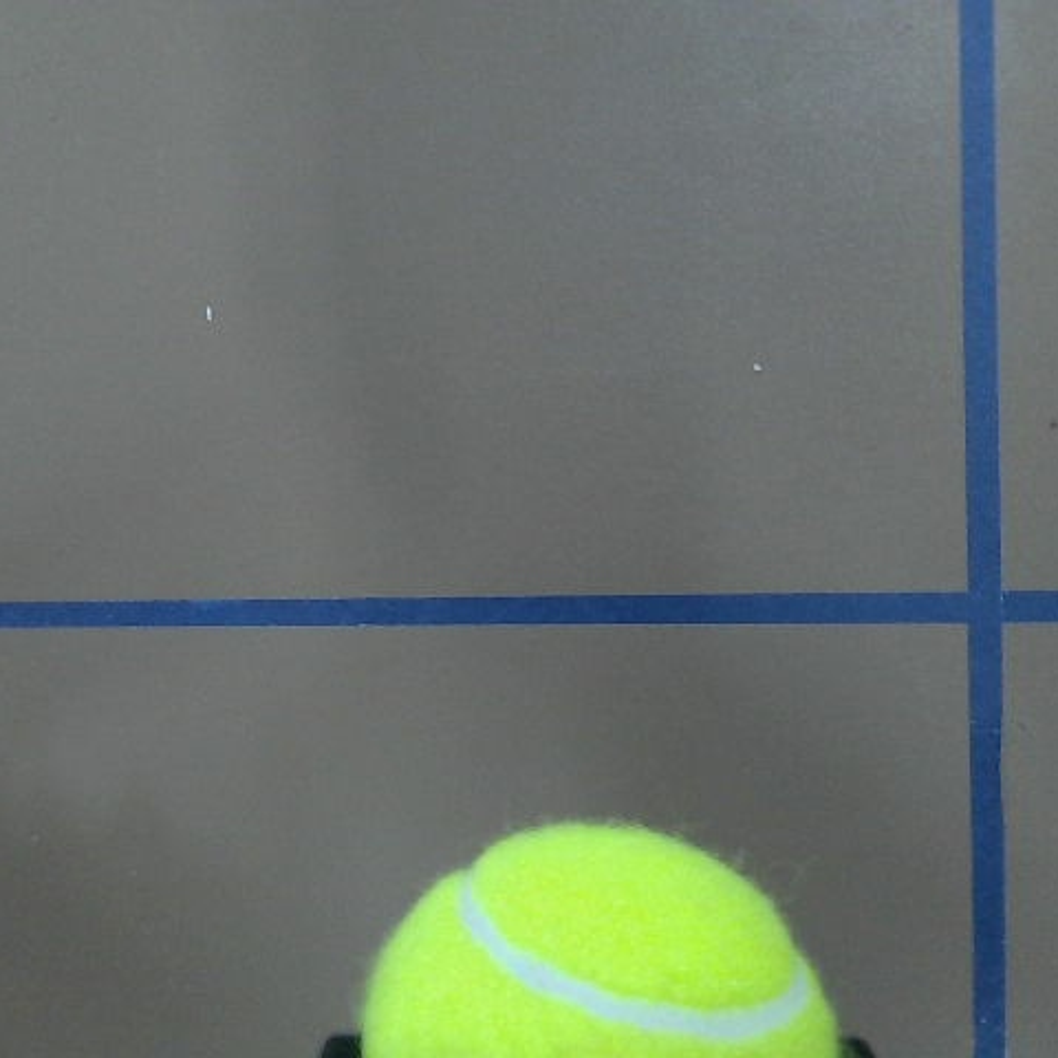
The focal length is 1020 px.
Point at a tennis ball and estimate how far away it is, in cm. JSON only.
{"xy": [587, 937], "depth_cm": 13.9}
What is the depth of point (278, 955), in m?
0.38
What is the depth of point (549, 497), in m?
0.35
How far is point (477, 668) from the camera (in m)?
0.36
